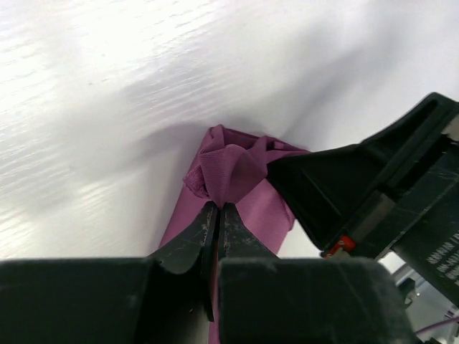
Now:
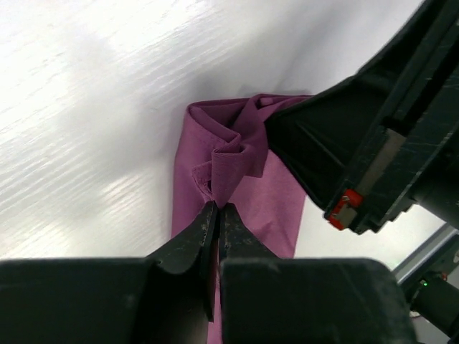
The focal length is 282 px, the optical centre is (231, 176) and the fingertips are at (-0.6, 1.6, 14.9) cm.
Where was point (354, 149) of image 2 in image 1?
[352, 203]
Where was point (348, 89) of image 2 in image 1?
[352, 154]
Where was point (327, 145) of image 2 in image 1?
[327, 194]
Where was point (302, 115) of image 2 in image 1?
[307, 165]
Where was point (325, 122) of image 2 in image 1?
[326, 177]
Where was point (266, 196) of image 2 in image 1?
[256, 222]
